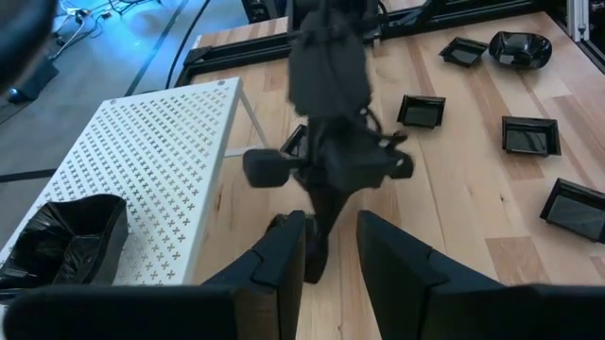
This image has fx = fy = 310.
Relative to where the hand is now, is the black plate at pixel <530, 133> left or right?
Answer: right
How far forward along the approach axis does the glossy black dish at pixel <574, 207> sit relative to the gripper's fingertips, in inches? A rough figure will do. Just the number.
Answer: 8
is the glossy black dish at pixel <574, 207> on the gripper's right side
True or false?
Answer: True
Estimate the distance from the camera to the black plate at pixel <530, 133>. I need it in inches. A rough figure will do. Just the number.
Answer: 16
